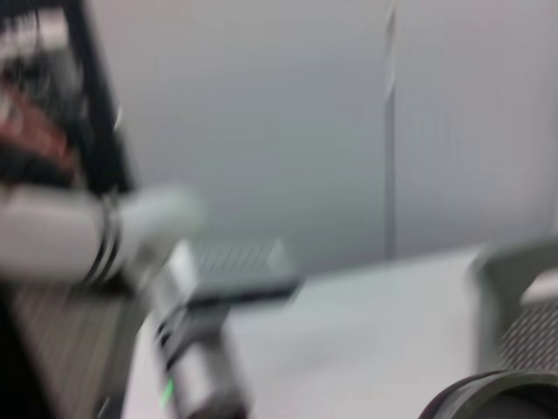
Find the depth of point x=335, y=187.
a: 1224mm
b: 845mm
b
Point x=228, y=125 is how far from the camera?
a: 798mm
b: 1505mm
a
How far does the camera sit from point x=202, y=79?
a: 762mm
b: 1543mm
a
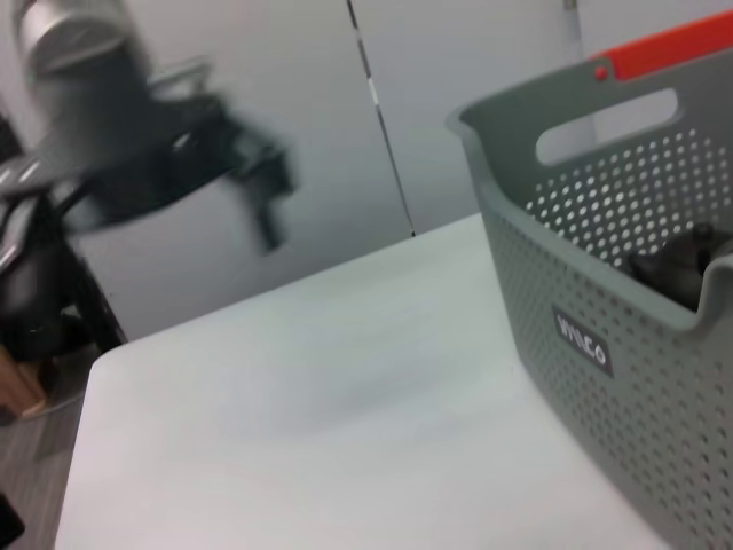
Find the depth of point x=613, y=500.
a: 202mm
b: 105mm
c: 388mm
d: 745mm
c
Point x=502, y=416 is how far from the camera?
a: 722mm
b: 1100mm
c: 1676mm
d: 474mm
d
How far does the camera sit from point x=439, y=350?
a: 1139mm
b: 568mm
b
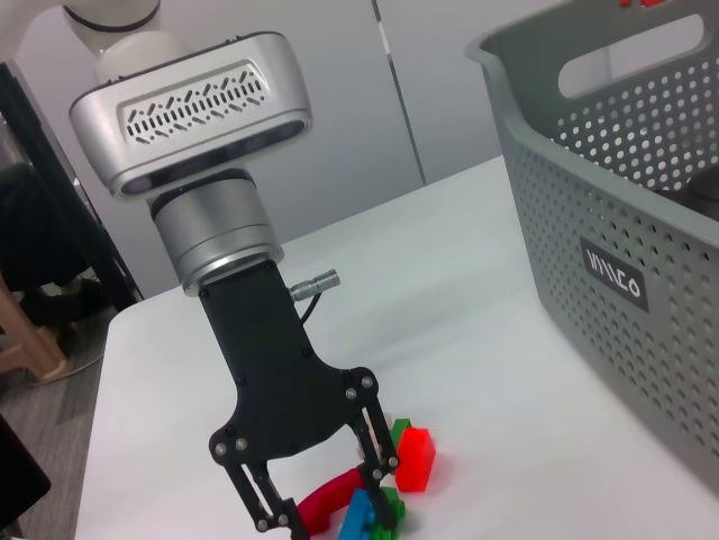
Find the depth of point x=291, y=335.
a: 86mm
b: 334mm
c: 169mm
b
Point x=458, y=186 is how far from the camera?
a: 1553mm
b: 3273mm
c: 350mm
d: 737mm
d
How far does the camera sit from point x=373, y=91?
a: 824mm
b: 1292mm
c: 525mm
a
